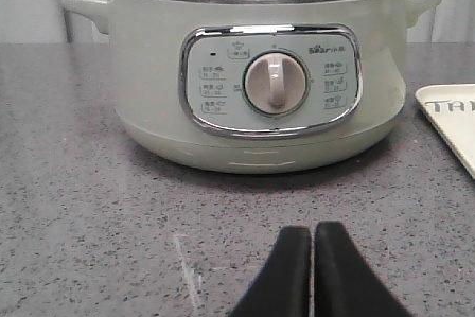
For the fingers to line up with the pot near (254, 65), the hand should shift 0.029 metres left.
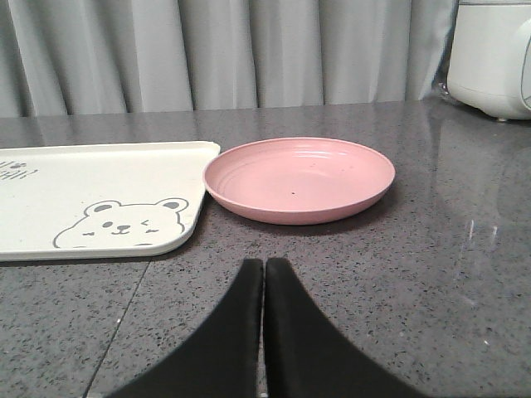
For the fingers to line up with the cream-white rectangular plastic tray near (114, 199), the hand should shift 0.154 metres left.
